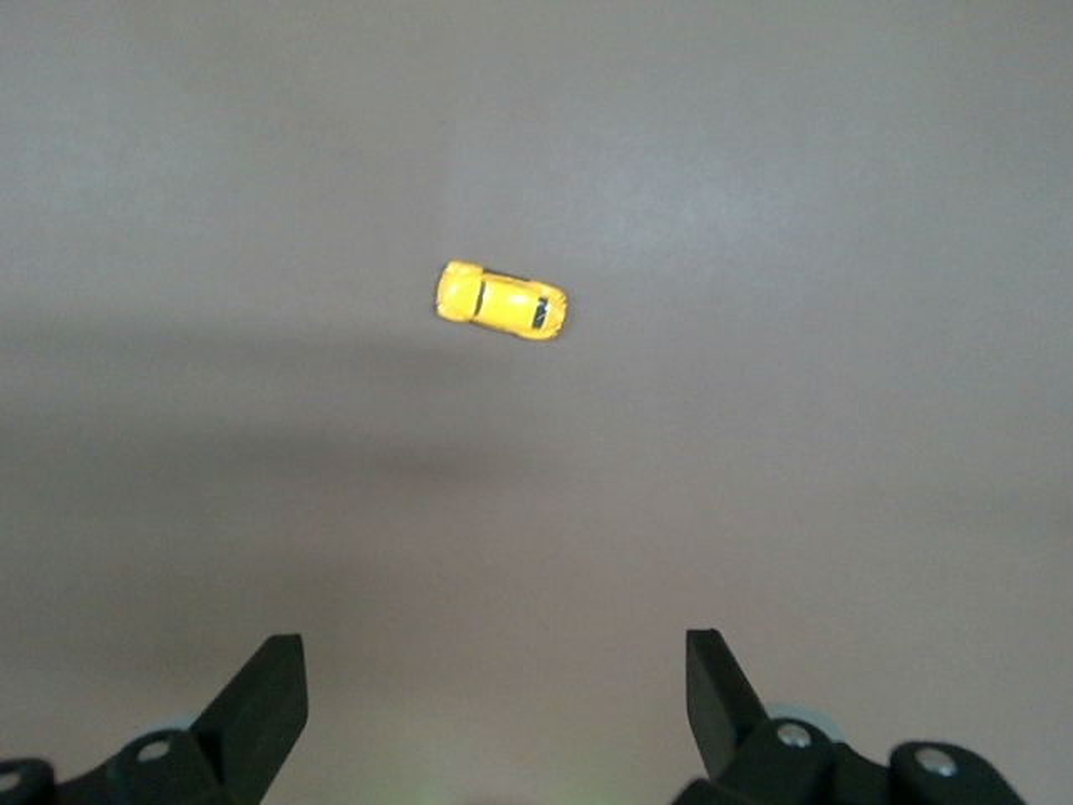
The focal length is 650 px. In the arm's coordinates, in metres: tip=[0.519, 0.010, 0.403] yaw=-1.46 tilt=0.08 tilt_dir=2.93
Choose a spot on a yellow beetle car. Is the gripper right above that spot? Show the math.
Yellow beetle car: pixel (527, 309)
Where the gripper would land: (535, 382)
Offset right in the image ~ -0.005 m
Offset up in the image ~ 0.064 m
Image right, in the arm's axes = (cos(yaw), sin(yaw)) = (cos(-1.46), sin(-1.46)) = (0.111, -0.994)
Image up, in the arm's axes = (-sin(yaw), cos(yaw)) = (0.994, 0.111)
Move = offset right * image right + offset up * image up = -0.005 * (0.111, -0.994) + 0.064 * (0.994, 0.111) = (0.063, 0.012) m
Goal = tip + move = (0.519, 0.010) + (0.063, 0.012) = (0.582, 0.022) m
Length of the move = sqrt(0.063**2 + 0.012**2) = 0.064 m
Lined up (within 0.02 m)? 0.064 >= 0.02, so no
